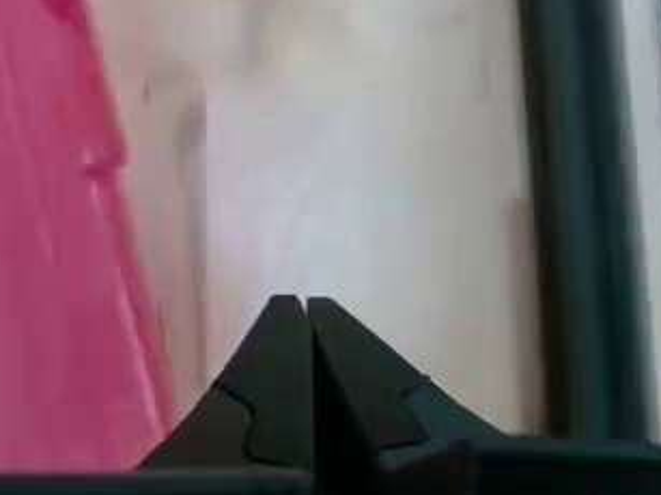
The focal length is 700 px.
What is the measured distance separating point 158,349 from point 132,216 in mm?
38

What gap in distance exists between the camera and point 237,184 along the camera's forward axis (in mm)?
201

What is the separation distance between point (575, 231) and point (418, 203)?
44 mm

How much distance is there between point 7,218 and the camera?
181 millimetres

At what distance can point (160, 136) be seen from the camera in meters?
0.196

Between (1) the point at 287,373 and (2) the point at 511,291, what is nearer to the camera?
(1) the point at 287,373

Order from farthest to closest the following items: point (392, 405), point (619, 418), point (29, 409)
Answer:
point (619, 418), point (29, 409), point (392, 405)

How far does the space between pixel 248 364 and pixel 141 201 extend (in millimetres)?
124

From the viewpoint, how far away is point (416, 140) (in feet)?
0.707

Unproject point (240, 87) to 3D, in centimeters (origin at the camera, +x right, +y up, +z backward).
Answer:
(-2.7, 4.7, -20.3)

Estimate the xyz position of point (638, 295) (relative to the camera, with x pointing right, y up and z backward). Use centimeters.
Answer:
(8.5, -1.3, -21.5)

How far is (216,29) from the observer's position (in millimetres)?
203

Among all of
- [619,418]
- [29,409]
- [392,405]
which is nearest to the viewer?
[392,405]

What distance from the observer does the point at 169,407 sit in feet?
0.621

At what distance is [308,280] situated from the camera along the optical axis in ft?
0.669

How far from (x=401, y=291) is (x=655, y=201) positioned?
8.2 centimetres

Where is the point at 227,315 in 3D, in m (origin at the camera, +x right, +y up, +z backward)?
(-0.030, -0.019, -0.197)

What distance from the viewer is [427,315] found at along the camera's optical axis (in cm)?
21.2

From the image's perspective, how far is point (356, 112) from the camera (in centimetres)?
21.2

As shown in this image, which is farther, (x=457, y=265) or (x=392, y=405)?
(x=457, y=265)

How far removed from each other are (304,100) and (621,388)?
0.393ft

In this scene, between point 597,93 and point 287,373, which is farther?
point 597,93

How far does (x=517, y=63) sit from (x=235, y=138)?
0.091 metres
